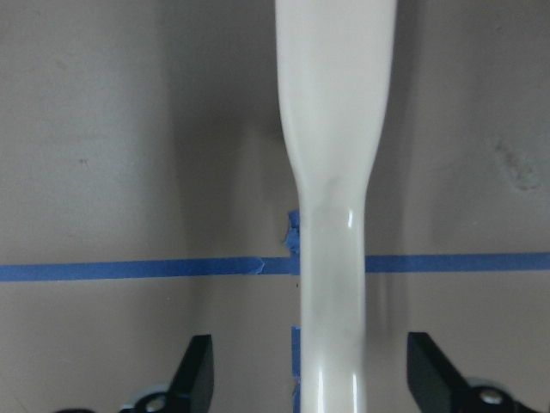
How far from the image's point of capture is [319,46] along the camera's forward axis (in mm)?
133

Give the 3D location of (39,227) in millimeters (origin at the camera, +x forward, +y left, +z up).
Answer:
(210, 125, -10)

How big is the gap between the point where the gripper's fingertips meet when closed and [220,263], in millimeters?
73

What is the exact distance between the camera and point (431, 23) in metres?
0.17

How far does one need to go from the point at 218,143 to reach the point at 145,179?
0.04 metres

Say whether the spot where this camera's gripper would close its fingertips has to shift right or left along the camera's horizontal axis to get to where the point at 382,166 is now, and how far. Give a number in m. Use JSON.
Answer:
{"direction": "right", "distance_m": 0.039}

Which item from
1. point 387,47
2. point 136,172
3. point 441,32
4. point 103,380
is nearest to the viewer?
point 387,47

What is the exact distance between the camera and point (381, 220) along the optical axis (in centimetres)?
20.1

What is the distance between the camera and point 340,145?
14.0 cm

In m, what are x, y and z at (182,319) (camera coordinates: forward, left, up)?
(0.223, 0.053, -0.062)

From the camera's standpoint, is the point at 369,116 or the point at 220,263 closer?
the point at 369,116

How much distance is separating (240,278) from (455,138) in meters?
0.13

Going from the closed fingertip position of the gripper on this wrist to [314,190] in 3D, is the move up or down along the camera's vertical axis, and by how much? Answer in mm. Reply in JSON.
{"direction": "up", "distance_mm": 64}

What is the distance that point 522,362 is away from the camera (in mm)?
224

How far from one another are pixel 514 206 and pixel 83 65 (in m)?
0.22

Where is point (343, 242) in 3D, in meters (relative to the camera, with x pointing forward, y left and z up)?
(0.147, -0.024, -0.013)

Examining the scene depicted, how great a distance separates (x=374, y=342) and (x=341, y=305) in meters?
0.09

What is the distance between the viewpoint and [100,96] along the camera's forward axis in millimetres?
188

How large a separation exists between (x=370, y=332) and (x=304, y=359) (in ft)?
0.24

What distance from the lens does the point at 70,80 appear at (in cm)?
18.6

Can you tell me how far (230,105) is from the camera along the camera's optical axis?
18.7 cm

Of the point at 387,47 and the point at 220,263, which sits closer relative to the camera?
the point at 387,47

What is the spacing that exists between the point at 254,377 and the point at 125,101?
166 millimetres

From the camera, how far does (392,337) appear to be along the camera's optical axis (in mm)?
222

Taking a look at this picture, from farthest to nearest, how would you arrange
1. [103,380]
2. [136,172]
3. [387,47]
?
[103,380], [136,172], [387,47]

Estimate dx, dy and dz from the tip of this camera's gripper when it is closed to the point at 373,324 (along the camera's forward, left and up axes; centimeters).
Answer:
(6.0, -4.1, -0.7)

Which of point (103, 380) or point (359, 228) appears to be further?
point (103, 380)
